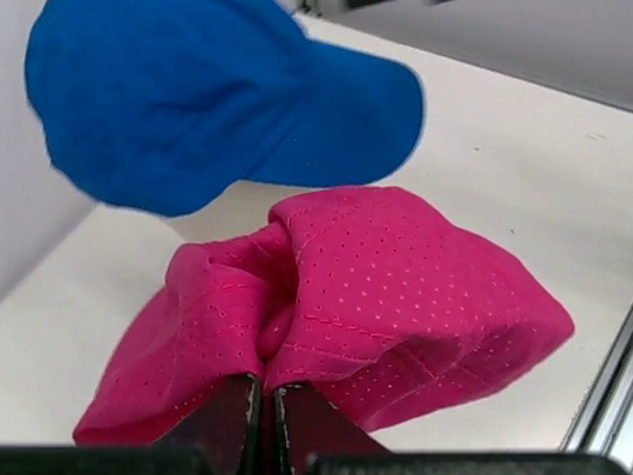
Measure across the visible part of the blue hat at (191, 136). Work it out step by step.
Real span ~ 15.6 cm
Edge pixels: (146, 211), (274, 1)
Span in the image = sqrt((274 - 146)**2 + (211 - 1)**2) = 246 px
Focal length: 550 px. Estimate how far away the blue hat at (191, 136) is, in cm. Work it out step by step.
Distance = focal length * real span / span in the image = 550 * 15.6 / 246 = 34.9 cm
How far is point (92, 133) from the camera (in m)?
0.340
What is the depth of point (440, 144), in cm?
78.3
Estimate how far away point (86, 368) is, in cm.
70.0
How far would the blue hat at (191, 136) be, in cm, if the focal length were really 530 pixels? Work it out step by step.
Distance = focal length * real span / span in the image = 530 * 15.6 / 246 = 33.6 cm
